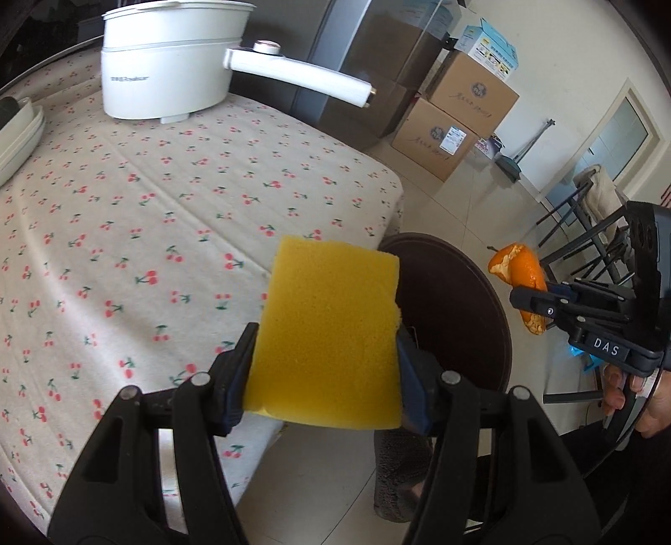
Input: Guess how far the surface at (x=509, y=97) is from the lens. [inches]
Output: ~28.2 in
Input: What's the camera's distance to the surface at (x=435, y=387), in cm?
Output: ~7.1 cm
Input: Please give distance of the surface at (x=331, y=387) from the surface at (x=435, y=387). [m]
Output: ~0.036 m
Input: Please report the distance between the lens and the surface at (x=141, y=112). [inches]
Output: ~9.1 in
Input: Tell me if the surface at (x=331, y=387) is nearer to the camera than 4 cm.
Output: No
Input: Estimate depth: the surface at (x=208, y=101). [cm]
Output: ~28.9 cm
